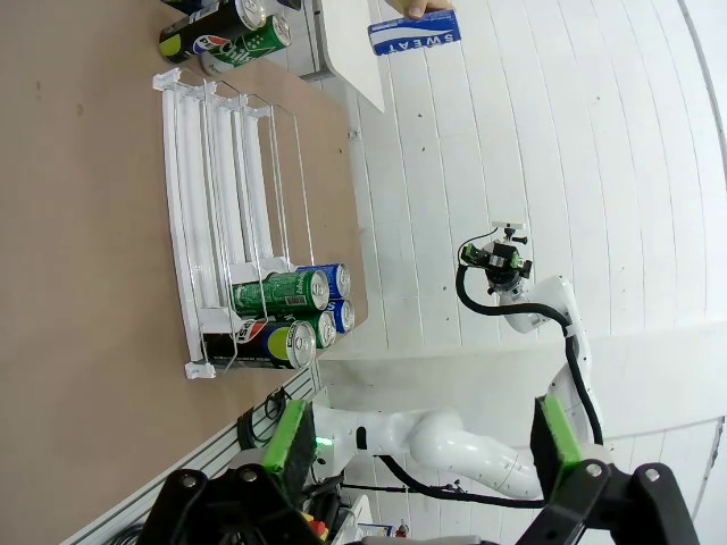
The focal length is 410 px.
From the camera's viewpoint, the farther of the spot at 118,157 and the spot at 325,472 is the spot at 325,472.
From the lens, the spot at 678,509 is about 2.6 inches away.
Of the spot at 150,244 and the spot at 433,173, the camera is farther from the spot at 433,173.
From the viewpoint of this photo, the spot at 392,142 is 76.1 inches away.
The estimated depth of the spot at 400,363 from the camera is 81.6 inches.
